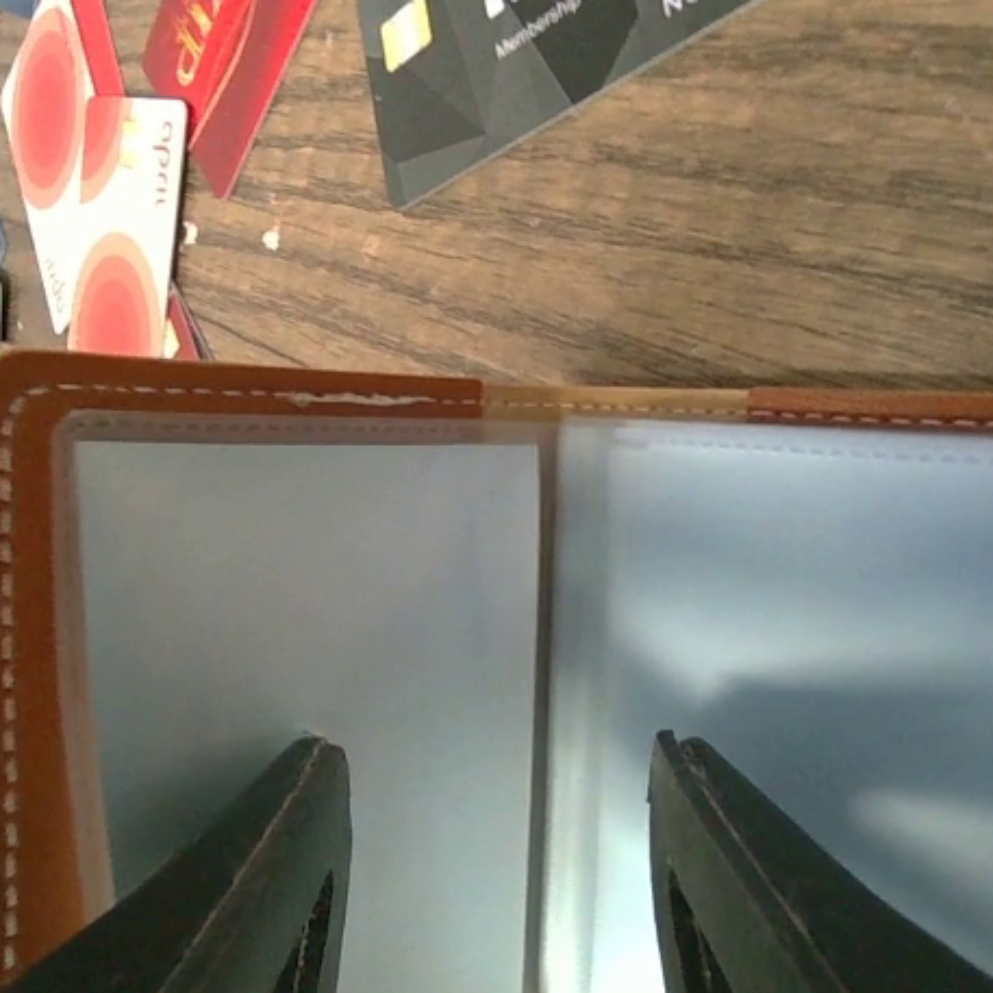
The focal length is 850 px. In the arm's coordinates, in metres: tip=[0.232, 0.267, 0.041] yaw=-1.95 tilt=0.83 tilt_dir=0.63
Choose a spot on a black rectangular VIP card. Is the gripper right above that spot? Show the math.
Black rectangular VIP card: pixel (485, 48)
Going straight down, the gripper lands at: (624, 736)
Offset right in the picture ~ -0.026 m
Offset up in the picture ~ 0.098 m
Picture right, in the arm's axes = (cos(yaw), sin(yaw)) = (cos(-1.95), sin(-1.95)) = (-0.370, -0.929)
Picture up, in the arm's axes = (-sin(yaw), cos(yaw)) = (0.929, -0.370)
Move = offset right * picture right + offset up * picture up = -0.026 * (-0.370, -0.929) + 0.098 * (0.929, -0.370) = (0.101, -0.012) m
Target = tip + move = (0.232, 0.267) + (0.101, -0.012) = (0.333, 0.255) m
Distance to move = sqrt(0.101**2 + (-0.012)**2) = 0.102 m
Lined up (within 0.02 m)? 0.102 >= 0.02, so no
